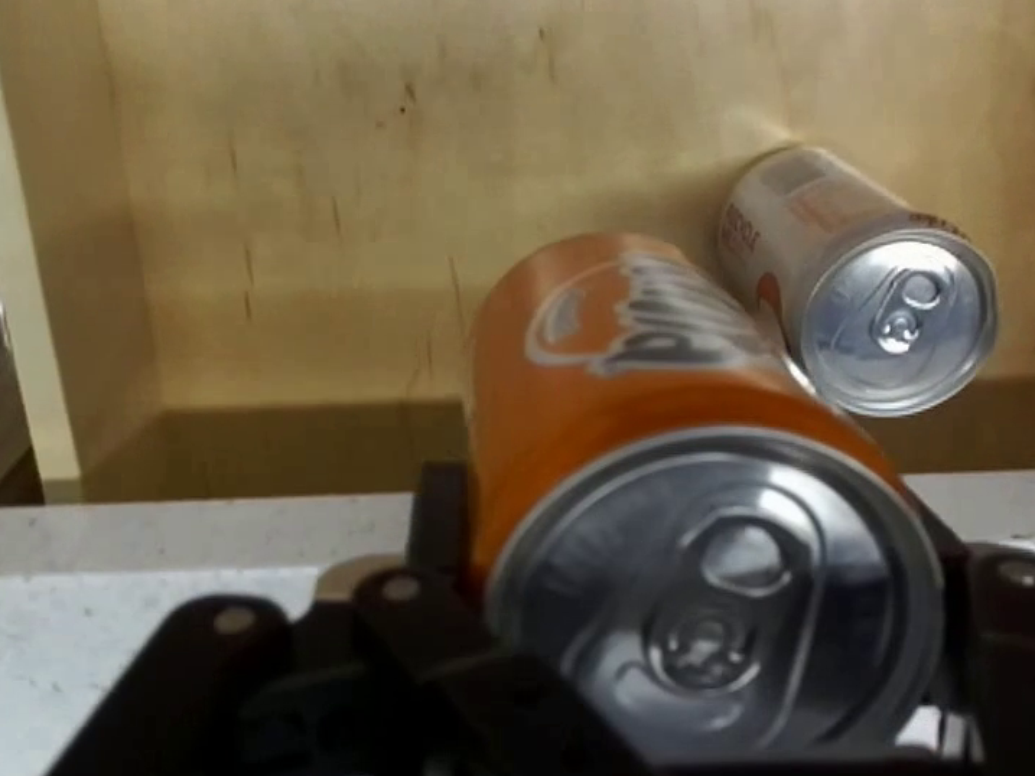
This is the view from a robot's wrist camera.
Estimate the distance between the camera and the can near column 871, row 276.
Looks like 28.2cm.
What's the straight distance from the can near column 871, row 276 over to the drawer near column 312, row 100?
The distance is about 19.5cm.
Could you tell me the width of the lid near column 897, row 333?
Probably around 5.3cm.
